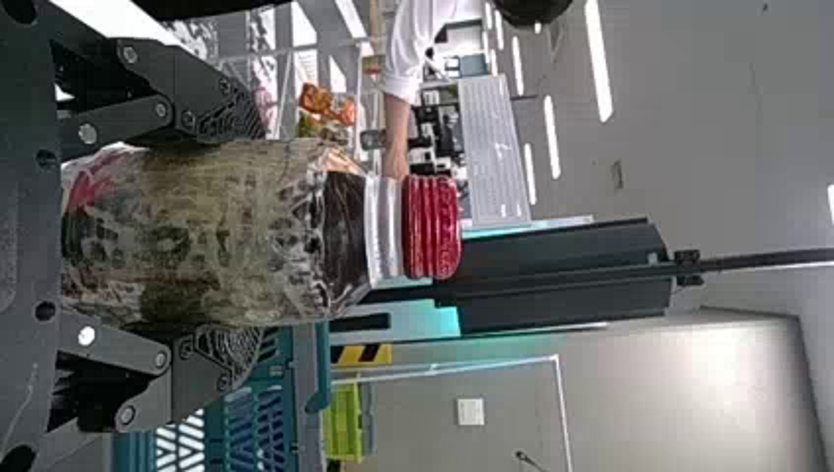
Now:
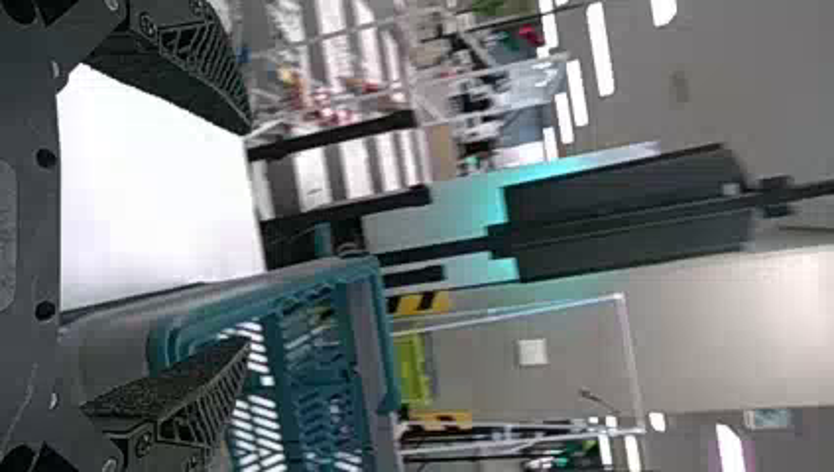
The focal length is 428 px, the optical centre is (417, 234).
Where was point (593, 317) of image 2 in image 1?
[530, 379]
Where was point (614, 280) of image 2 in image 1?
[551, 343]
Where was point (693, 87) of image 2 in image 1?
[628, 176]
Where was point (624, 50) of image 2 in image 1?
[571, 138]
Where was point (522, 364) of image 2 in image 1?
[459, 424]
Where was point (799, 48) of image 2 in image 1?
[710, 152]
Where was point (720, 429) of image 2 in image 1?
out of view
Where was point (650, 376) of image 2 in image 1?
[582, 442]
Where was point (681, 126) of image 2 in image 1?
[618, 210]
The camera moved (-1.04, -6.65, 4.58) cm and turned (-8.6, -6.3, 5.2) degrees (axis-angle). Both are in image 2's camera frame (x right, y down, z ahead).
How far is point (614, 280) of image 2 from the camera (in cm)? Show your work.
Match in image 1: (551, 343)
Lens distortion: small
With the camera's turn undone = (551, 343) rotated by (8.6, 6.3, -5.2) degrees = (607, 265)
Parallax in y = 265 − 280 = -15 px
Pixels from centre = 265 − 234 = 31 px
Depth = (focal length × move down − pixels from centre × move ahead) / parallax = (428 × (-6.65) − 31 × 4.58) / (-15) = (-2846.2 − 141.98) / (-15) = -2988.18 / (-15) = 199.2 cm
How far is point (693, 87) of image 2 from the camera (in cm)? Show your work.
Match in image 1: (628, 176)
Lens distortion: small
With the camera's turn undone = (628, 176) rotated by (8.6, 6.3, -5.2) degrees = (690, 79)
Parallax in y = 79 − 87 = -8 px, too small to triangulate
Depth ≈ 337.2 cm
